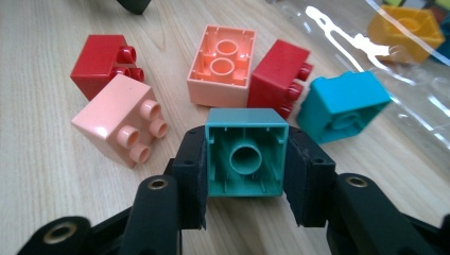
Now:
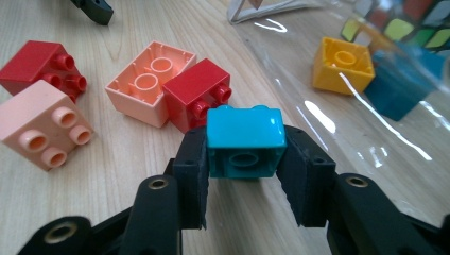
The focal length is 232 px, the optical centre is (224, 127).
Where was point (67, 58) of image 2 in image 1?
[131, 50]
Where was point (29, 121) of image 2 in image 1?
[124, 117]
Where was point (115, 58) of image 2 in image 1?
[162, 48]
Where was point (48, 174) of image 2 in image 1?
[133, 171]
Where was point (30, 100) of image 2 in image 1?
[116, 95]
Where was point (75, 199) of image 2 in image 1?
hidden
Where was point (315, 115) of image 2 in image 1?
hidden
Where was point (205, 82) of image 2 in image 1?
[288, 60]
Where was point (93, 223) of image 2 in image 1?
hidden
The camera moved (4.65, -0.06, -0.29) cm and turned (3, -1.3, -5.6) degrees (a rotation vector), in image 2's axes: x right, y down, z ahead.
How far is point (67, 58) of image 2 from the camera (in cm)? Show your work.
Match in image 1: (131, 50)
Lens distortion: small
With the camera's turn undone = (131, 50) rotated by (-3, 1.3, 5.6) degrees = (146, 56)
Shift in x = 146 − 67 = 79 px
Pixels from centre = 146 − 224 = -78 px
Depth = (focal length × move right − pixels from centre × move ahead) ÷ shift = (232 × 4.65 − (-78) × (-0.29)) ÷ 79 = (1078.8 − 22.62) ÷ 79 = 1056.18 ÷ 79 = 13.4 cm
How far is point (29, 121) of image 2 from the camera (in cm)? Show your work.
Match in image 1: (124, 117)
Lens distortion: small
With the camera's turn undone = (124, 117) rotated by (-3, 1.3, 5.6) degrees = (131, 120)
Shift in x = 131 − 29 = 102 px
Pixels from centre = 131 − 224 = -93 px
Depth = (focal length × move right − pixels from centre × move ahead) ÷ shift = (232 × 4.65 − (-93) × (-0.29)) ÷ 102 = (1078.8 − 26.97) ÷ 102 = 1051.83 ÷ 102 = 10.3 cm
